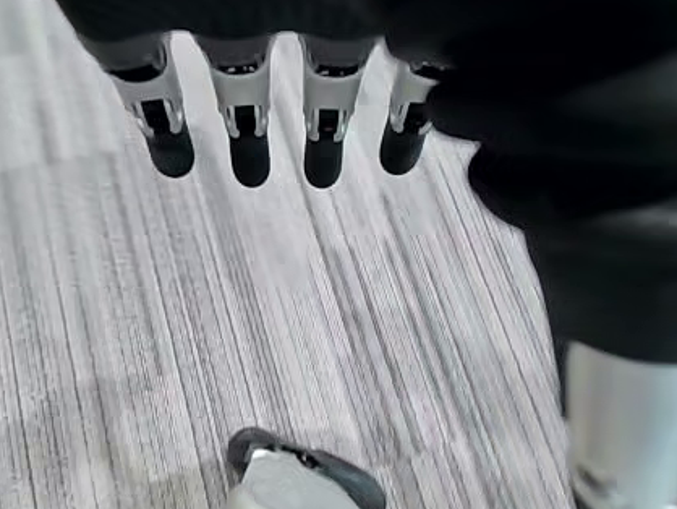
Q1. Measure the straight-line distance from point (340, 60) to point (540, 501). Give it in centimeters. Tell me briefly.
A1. The 3D distance between point (340, 60) and point (540, 501) comes to 61.2 cm.

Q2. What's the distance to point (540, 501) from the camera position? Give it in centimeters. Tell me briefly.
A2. In this image, the depth of point (540, 501) is roughly 58.4 cm.

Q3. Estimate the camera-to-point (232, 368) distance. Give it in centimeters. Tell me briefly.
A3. The distance from the camera to point (232, 368) is 58.4 cm.

